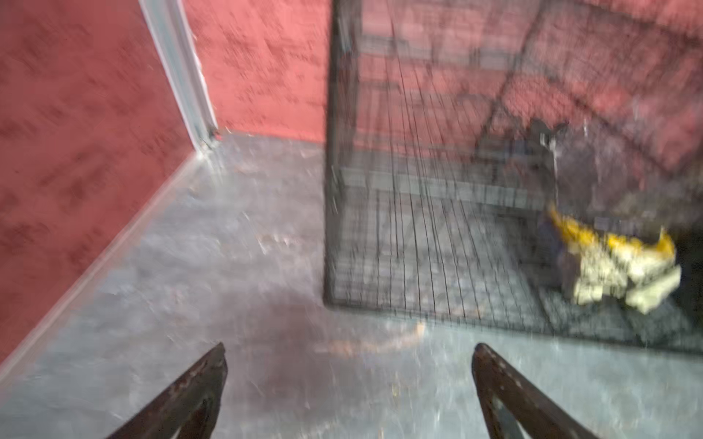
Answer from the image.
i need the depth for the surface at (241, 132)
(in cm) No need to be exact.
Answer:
42 centimetres
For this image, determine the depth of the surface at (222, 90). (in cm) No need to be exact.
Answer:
41 centimetres
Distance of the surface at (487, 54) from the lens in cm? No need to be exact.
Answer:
34 centimetres
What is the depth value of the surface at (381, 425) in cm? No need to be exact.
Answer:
18 centimetres
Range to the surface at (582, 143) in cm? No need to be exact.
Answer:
25 centimetres
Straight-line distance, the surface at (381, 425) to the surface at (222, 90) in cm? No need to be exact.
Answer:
47 centimetres
